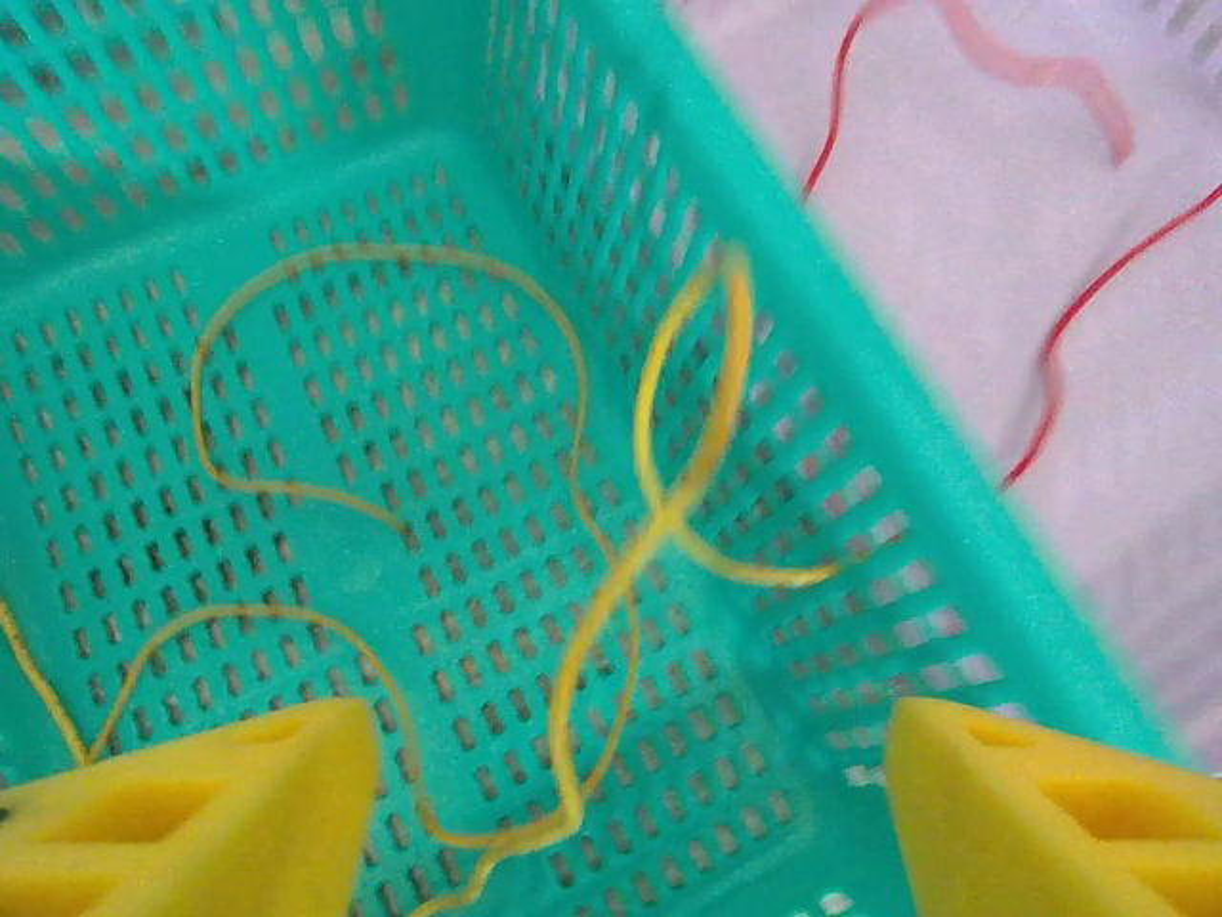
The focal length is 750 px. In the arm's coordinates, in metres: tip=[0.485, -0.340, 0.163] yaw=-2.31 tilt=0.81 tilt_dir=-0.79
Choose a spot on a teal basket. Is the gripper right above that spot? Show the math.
Teal basket: at (193, 142)
Where the gripper would land: (608, 741)
Offset right in the image: about -0.139 m
Offset up in the image: about 0.186 m
Image right, in the arm's axes = (cos(yaw), sin(yaw)) = (cos(-2.31), sin(-2.31)) = (-0.674, -0.739)
Image up, in the arm's axes = (-sin(yaw), cos(yaw)) = (0.739, -0.674)
Move = offset right * image right + offset up * image up = -0.139 * (-0.674, -0.739) + 0.186 * (0.739, -0.674) = (0.231, -0.023) m
New position = tip + move = (0.485, -0.340) + (0.231, -0.023) = (0.716, -0.363) m
Distance to move = sqrt(0.231^2 + (-0.023)^2) = 0.232 m
Lined up (within 0.02 m)? 0.232 >= 0.02, so no
